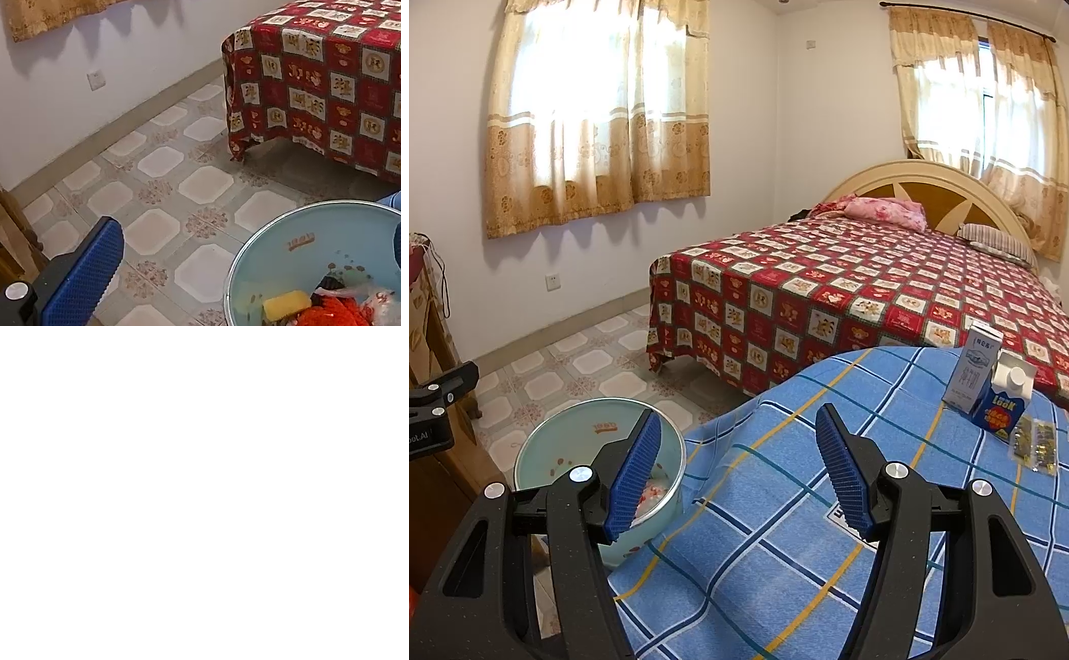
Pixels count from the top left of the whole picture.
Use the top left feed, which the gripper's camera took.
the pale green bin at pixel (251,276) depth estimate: 37.0 centimeters
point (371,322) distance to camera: 32.4 centimeters
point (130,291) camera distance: 105.8 centimeters
